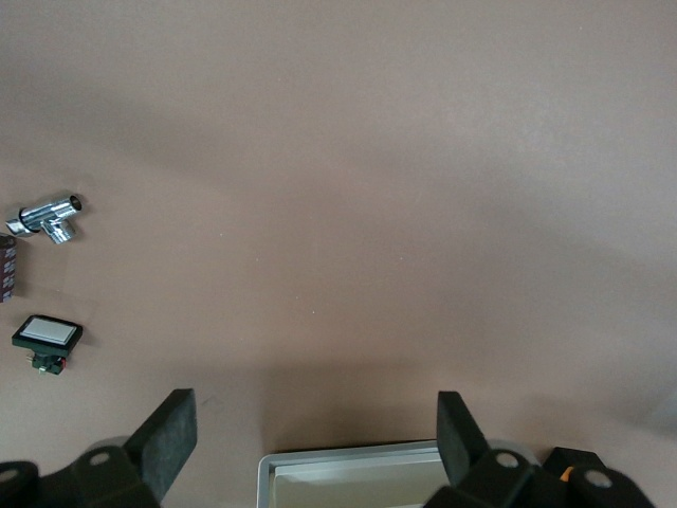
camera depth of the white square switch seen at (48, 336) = 40 centimetres
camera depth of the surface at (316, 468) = 52 centimetres
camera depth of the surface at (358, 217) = 40 centimetres
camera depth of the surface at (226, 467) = 54 centimetres
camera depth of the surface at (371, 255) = 42 centimetres
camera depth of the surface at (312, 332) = 46 centimetres
